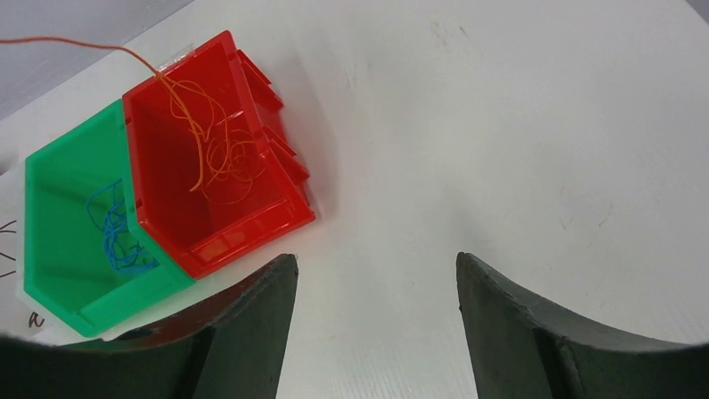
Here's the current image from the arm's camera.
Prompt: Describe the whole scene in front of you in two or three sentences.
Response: A red bin and a green bin sit side by side at the left of a mostly bare white table. The red bin holds tangled orange string, with one strand stretching up and out past its edge, and the green bin holds a small tangle of blue string. My two dark gripper fingers are visible at the bottom of the view.

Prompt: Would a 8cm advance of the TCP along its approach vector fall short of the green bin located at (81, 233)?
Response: Yep.

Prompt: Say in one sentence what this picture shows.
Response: It shows a view over a white tabletop with two open plastic bins holding coloured string, and two dark gripper fingers reaching in from the bottom.

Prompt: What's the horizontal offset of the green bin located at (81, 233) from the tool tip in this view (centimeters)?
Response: Left 29.0cm.

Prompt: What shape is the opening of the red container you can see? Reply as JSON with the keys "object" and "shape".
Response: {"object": "red container opening", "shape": "rectangular"}

